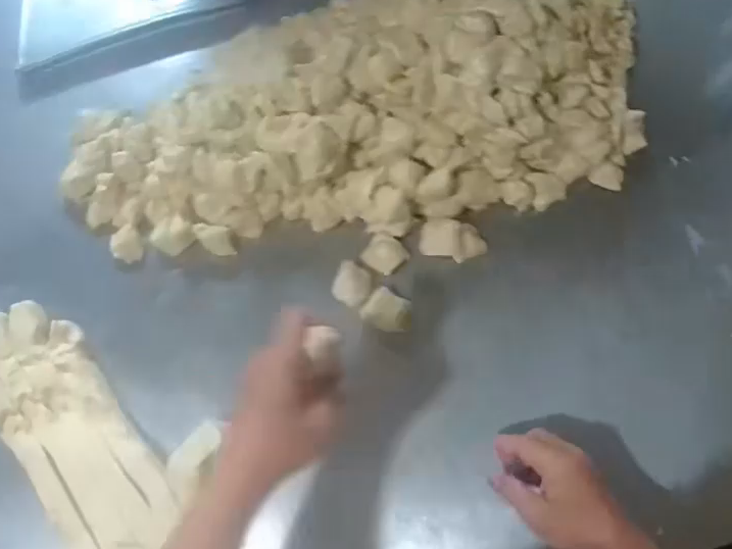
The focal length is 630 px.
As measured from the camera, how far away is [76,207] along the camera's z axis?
0.697 meters

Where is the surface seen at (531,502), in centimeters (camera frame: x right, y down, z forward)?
(14.6, 19.4, 50.7)

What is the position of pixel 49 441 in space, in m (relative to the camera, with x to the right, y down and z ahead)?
(-0.335, 0.162, 0.585)

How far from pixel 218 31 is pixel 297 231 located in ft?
1.026

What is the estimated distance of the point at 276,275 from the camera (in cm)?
66.0

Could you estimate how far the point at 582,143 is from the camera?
67.8cm

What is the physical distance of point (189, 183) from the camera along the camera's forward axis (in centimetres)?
65.5

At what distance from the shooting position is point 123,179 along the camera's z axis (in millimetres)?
676

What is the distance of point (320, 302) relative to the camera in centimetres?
63.4

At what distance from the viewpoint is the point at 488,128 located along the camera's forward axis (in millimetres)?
630

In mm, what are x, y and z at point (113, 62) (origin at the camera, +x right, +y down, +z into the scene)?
(-332, -301, 771)

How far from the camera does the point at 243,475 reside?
0.399m

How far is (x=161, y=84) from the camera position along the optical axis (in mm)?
746
